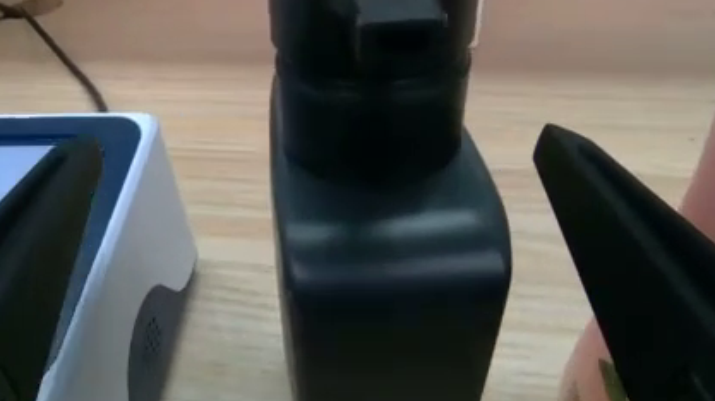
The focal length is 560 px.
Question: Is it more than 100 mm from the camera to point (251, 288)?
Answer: yes

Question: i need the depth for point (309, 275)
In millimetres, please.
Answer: 78 mm

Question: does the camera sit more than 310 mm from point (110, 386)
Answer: no

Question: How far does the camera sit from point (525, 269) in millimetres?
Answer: 216 mm

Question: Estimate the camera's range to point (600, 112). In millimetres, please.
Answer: 293 mm

